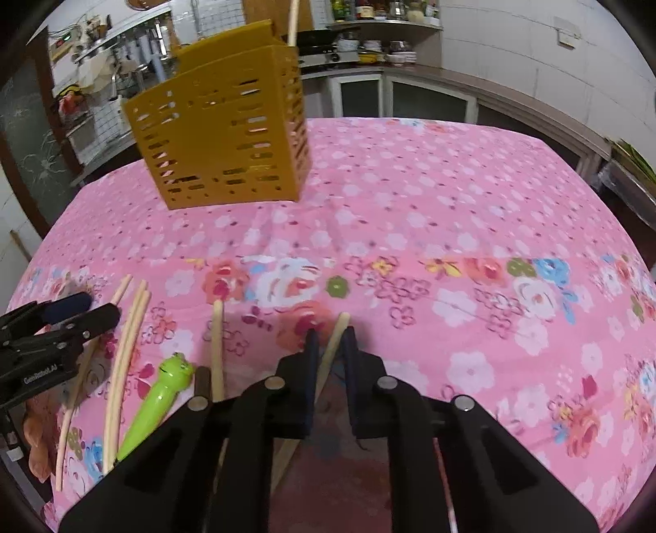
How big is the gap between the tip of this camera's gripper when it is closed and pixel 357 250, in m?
0.061

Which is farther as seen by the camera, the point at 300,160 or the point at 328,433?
the point at 300,160

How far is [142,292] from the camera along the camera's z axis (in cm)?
15.3

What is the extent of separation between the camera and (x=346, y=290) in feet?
0.473

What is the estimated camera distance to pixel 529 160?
0.249 m

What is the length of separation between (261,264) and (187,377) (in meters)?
0.086

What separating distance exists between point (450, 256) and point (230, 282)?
0.474ft

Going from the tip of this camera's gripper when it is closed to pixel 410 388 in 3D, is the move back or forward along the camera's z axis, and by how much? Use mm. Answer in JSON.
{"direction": "back", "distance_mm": 56}

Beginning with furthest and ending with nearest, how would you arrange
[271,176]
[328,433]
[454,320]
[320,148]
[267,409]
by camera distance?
[320,148] → [271,176] → [454,320] → [328,433] → [267,409]

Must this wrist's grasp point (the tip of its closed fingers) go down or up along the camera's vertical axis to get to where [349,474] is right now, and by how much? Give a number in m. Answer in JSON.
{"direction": "down", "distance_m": 0.052}

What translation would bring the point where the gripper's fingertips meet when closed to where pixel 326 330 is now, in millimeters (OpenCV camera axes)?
(-2, -4, 1)

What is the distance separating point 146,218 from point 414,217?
266mm

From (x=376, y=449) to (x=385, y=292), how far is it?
0.085m

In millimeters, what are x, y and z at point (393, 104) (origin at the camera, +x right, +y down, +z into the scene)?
(337, -855, 1079)

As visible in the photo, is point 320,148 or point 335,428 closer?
point 335,428

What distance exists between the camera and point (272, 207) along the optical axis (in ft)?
0.659

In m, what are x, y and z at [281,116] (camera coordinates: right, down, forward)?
(-0.034, -0.109, 0.153)

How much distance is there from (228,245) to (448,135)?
0.315 m

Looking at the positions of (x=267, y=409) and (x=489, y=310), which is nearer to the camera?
(x=267, y=409)

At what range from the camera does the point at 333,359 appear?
11.9 centimetres

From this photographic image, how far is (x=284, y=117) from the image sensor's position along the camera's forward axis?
6.17 inches

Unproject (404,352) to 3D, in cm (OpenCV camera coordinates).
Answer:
(3.8, 4.1, 11.8)

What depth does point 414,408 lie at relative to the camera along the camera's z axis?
0.208ft

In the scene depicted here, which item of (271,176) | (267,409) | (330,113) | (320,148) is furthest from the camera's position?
(330,113)

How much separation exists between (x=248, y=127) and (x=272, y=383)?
0.561ft

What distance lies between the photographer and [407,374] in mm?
110

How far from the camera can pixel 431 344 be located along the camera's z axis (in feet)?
0.387
